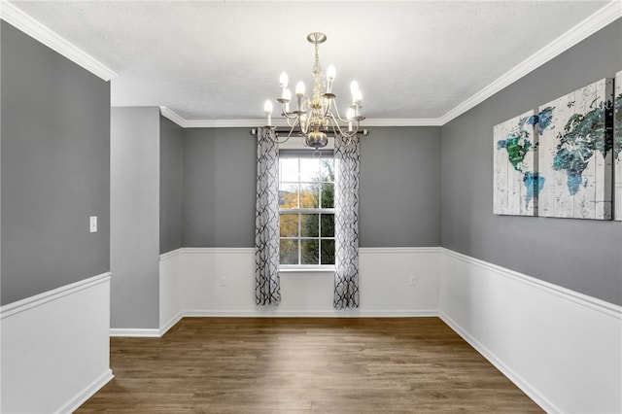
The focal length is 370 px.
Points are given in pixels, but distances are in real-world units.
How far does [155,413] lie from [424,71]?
319 cm

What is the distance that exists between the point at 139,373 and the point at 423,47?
11.0 feet

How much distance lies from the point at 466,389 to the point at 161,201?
338cm

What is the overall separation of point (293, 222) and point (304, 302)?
40.8 inches

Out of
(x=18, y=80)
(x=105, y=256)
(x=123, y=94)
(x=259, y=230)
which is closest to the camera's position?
(x=18, y=80)

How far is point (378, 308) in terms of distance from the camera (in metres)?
4.64

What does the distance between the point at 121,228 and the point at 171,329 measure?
1255 mm

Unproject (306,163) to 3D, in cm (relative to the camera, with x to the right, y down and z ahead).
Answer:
(-6, -56, 473)

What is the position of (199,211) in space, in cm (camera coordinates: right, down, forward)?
(-142, 6, 468)

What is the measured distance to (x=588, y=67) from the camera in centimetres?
217

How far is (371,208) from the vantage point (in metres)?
4.65

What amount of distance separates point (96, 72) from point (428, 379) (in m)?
3.54

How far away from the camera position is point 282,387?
285 centimetres

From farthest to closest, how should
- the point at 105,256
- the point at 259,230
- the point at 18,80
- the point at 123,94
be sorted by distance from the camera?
the point at 259,230
the point at 123,94
the point at 105,256
the point at 18,80

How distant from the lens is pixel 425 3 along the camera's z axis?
1.93 meters

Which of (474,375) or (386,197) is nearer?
(474,375)

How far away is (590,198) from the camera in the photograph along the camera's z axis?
2094 millimetres

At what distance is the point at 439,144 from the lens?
4.66 m

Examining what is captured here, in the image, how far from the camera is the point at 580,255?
2225mm

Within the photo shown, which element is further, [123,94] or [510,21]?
[123,94]

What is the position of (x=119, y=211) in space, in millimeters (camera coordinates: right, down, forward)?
(-2059, 47, 3945)

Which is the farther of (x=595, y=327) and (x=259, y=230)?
(x=259, y=230)

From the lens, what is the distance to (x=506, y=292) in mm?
3047
